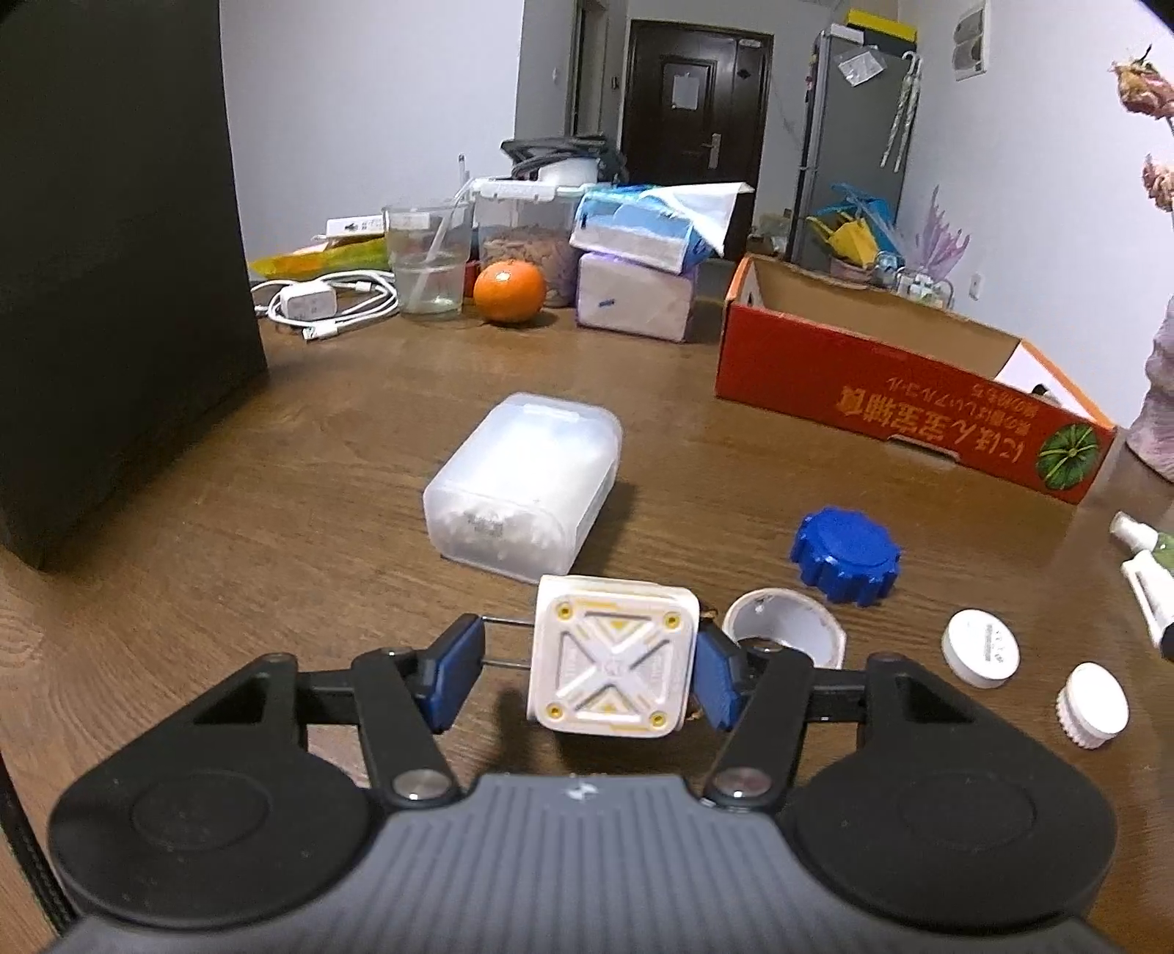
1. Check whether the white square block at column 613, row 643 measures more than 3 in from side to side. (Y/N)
N
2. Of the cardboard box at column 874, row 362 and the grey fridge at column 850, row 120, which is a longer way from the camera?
The grey fridge
